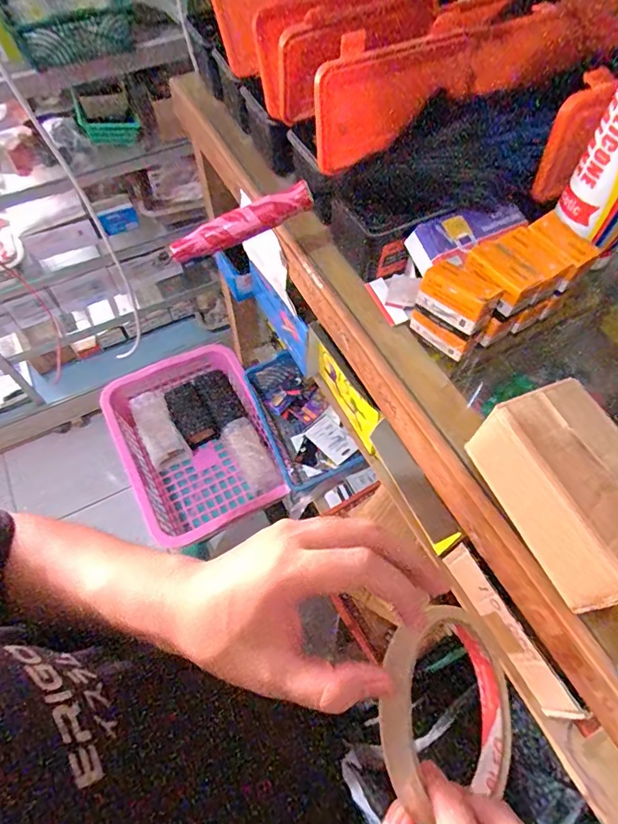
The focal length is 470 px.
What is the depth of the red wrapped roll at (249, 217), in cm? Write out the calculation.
Edges: (171, 257), (309, 192)
True size ≈ 12.3 cm
Size in the image = √((309 − 171)² + (257 − 192)²) = 153 px
Depth = focal length × true size ÷ size in the image = 470 × 12.3 ÷ 153 = 37.8 cm
